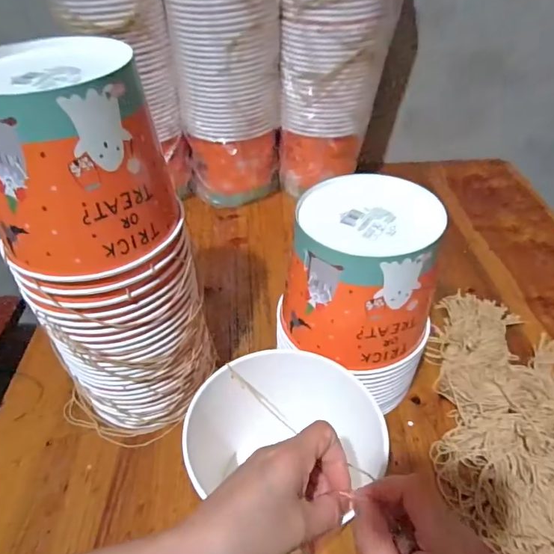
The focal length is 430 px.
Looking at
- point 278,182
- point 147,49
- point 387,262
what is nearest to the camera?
point 387,262

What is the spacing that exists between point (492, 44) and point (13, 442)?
980 mm

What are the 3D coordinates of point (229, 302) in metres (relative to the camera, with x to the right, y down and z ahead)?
(-0.074, 0.041, 0.638)

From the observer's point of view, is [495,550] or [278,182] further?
[278,182]

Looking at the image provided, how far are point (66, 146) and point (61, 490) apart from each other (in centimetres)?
36.3

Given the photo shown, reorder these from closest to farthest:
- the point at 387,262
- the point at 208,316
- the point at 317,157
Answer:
the point at 387,262, the point at 208,316, the point at 317,157

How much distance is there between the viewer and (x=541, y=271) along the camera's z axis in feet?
2.196

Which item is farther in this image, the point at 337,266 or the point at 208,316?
the point at 208,316

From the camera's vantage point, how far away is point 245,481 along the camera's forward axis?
0.835 ft

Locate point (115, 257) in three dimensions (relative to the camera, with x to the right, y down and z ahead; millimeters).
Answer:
(-131, -14, 339)

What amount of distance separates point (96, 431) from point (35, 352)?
14.2 centimetres

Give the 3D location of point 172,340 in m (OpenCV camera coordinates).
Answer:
(-0.107, 0.066, 0.422)

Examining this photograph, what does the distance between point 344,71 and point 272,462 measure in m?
0.597

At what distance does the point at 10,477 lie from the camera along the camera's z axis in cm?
43.4

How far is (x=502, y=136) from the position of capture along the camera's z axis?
94.1 cm

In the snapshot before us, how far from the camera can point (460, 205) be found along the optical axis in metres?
0.818

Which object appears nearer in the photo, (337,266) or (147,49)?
(337,266)

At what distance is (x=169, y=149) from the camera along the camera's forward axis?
0.770 meters

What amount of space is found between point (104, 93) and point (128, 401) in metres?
0.304

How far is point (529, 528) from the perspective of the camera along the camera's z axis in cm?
39.1

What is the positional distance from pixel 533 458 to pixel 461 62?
0.707 metres

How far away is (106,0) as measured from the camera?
0.618 metres

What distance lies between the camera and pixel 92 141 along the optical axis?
294 mm
